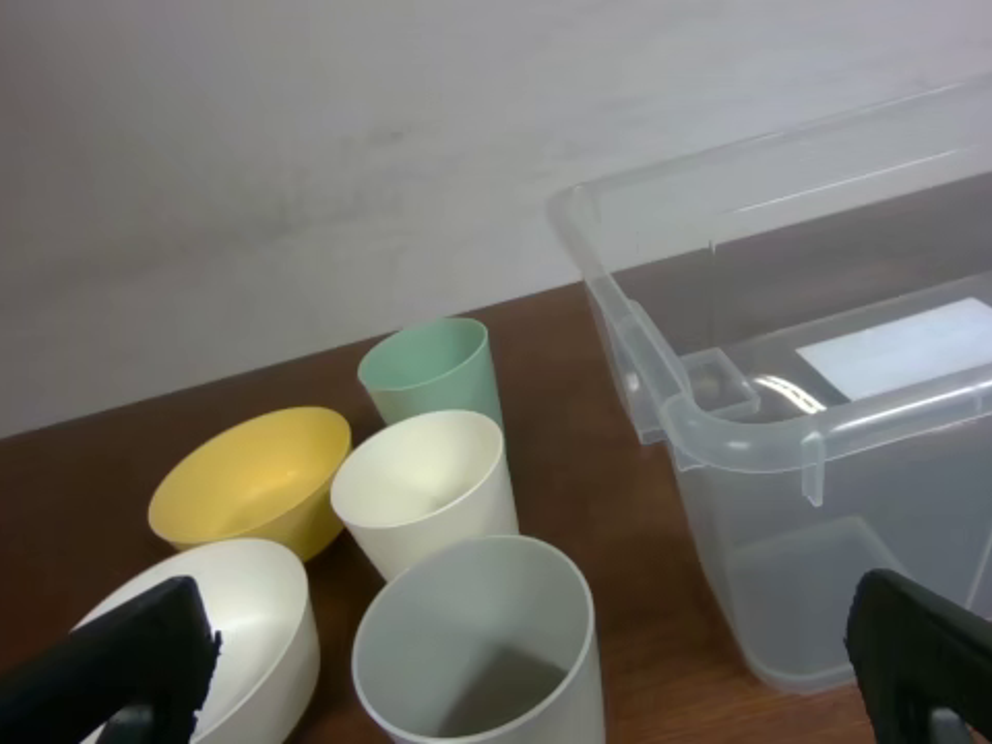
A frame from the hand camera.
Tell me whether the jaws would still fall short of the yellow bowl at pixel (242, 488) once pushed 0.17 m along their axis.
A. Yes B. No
A.
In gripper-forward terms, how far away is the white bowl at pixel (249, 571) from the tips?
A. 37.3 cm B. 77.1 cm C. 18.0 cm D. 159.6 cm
C.
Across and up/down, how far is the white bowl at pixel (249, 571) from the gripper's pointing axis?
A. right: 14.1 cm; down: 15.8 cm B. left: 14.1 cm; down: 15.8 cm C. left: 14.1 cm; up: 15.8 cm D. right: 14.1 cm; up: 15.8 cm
B.
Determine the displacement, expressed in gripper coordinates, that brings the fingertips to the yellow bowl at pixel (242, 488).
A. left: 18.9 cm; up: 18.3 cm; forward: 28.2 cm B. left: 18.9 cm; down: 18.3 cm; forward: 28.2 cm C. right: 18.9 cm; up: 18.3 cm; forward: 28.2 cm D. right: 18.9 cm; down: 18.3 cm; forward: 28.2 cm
B.
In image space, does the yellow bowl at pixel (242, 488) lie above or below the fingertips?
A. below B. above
B.
